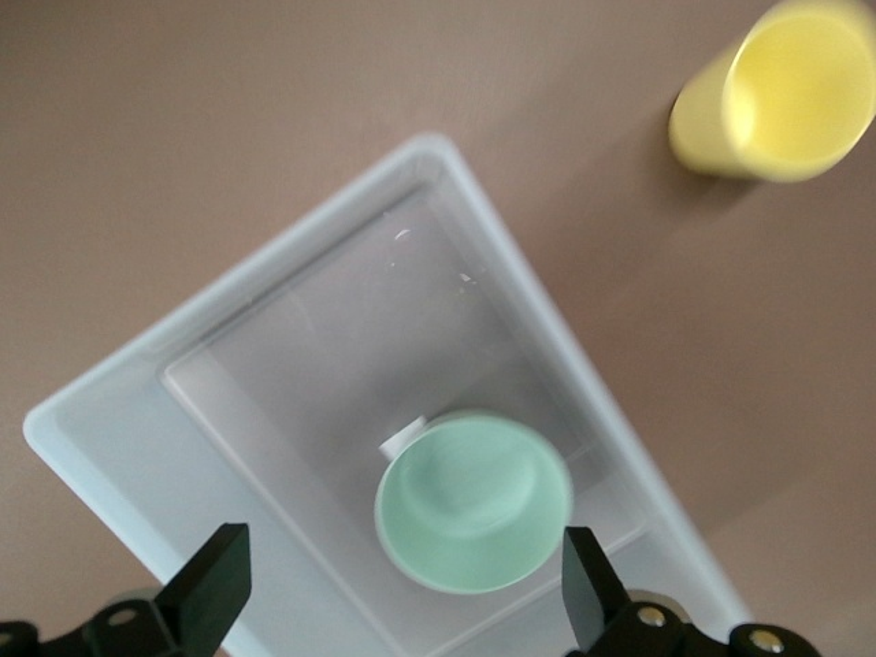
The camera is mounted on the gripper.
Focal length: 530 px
[request] What lateral and vertical jog brings the TCP onto the line toward the yellow cup near (776, 110)?
Options: 20.4 centimetres to the right, 17.9 centimetres down | 20.4 centimetres to the left, 17.9 centimetres down | 20.4 centimetres to the left, 17.9 centimetres up | 20.4 centimetres to the right, 17.9 centimetres up
[reply] 20.4 centimetres to the right, 17.9 centimetres up
[request] Determine if the end effector, advanced 9.7 centimetres along its pointing direction, would still be short of the yellow cup near (776, 110).
Options: No | Yes
[reply] Yes
